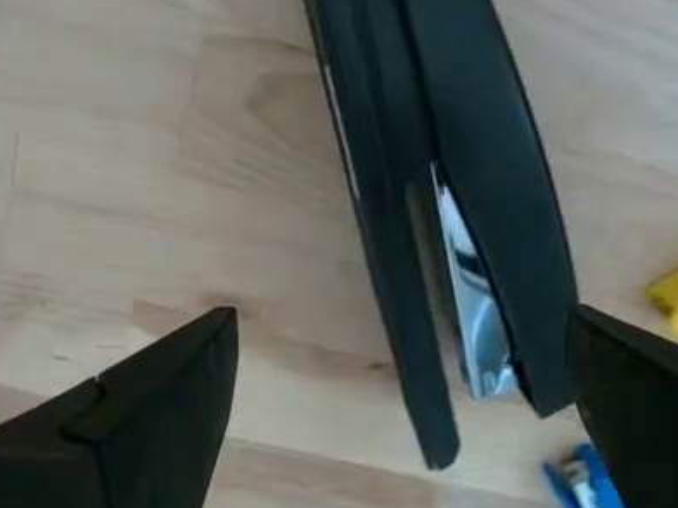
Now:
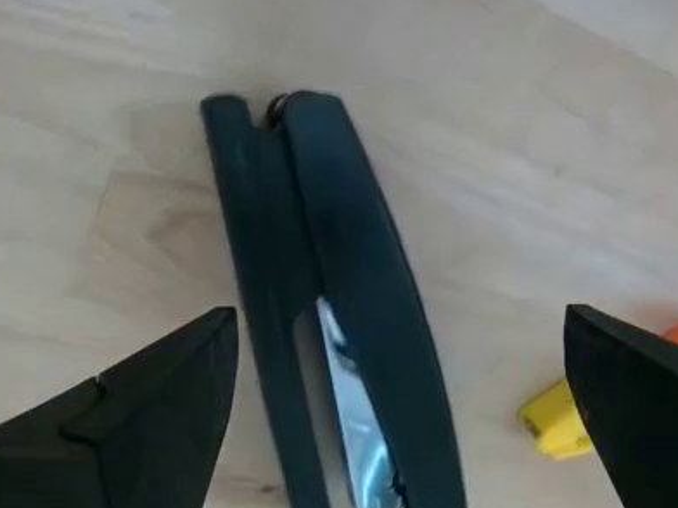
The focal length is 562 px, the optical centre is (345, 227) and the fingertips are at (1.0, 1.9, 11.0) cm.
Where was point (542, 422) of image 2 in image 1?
[673, 301]
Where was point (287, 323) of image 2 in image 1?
[400, 191]
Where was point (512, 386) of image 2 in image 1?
[640, 261]
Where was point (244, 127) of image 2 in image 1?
out of view
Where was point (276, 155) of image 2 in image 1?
out of view
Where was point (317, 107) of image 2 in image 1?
out of view
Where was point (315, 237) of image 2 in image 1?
[432, 103]
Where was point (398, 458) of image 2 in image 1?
[515, 332]
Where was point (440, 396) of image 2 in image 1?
[565, 275]
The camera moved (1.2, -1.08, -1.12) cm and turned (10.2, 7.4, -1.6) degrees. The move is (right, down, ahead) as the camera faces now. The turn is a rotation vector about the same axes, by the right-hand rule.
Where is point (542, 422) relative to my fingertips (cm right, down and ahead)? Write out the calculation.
Match in image 1: (673, 301)
Lens distortion: small
Corrected for the turn = (673, 301) rotated by (-10.2, -7.4, 1.6) degrees = (589, 406)
Shift in x = 589 - 542 = 47 px
Pixels from centre = 589 - 345 = 244 px
Depth = (focal length × move right - pixels from centre × move ahead) / shift = (562 × 1.2 - 244 × (-1.12)) / 47 = (674.4 - (-273.28)) / 47 = 947.68 / 47 = 20.2 cm
Right of the camera = (x - centre x) × depth / focal length = (542 - 345) × 20.2 / 562 = 7.1 cm
Down from the camera = (y - centre y) × depth / focal length = (422 - 227) × 20.2 / 562 = 7.0 cm
From the fingertips = (right, down, depth) - fingertips = (7.1, 7.0, 20.2) - (1.0, 1.9, 11.0) = (6.1, 5.1, 9.2) cm
Between the fingers? no
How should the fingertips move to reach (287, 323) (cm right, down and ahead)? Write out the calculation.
Match in image 1: (400, 191)
Lens distortion: small
Corrected for the turn = (400, 191) rotated by (-10.2, -7.4, 1.6) degrees = (327, 292)
Shift in x = 327 - 287 = 40 px
Pixels from centre = 327 - 345 = -18 px
Depth = (focal length × move right - pixels from centre × move ahead) / shift = (562 × 1.2 - (-18) × (-1.12)) / 40 = (674.4 - 20.16) / 40 = 654.24 / 40 = 16.4 cm
Right of the camera = (x - centre x) × depth / focal length = (287 - 345) × 16.4 / 562 = -1.7 cm
Down from the camera = (y - centre y) × depth / focal length = (323 - 227) × 16.4 / 562 = 2.8 cm
From the fingertips = (right, down, depth) - fingertips = (-1.7, 2.8, 16.4) - (1.0, 1.9, 11.0) = (-2.7, 0.9, 5.4) cm
Between the fingers? no
